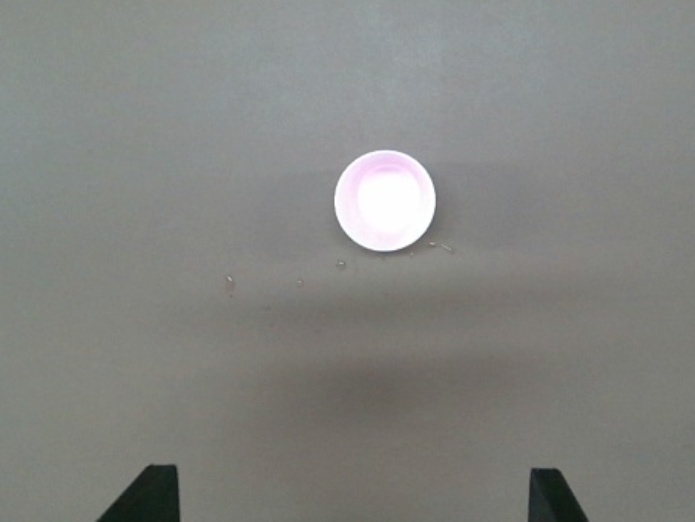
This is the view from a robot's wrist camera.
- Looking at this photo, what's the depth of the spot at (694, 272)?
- The camera is 0.52 metres from the spot at (694, 272).
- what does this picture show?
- a small round pinkish-white object, maybe a cup, on a plain grey surface with a few droplets nearby and two dark gripper tips at the bottom edge.
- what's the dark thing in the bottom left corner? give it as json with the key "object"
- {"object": "gripper finger"}
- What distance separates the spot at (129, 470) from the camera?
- 0.60 metres from the camera.
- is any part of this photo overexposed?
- yes, the middle of the round object is blown out to white.
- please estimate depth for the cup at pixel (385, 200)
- 0.52 metres from the camera.
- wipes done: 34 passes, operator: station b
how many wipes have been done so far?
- 34 passes
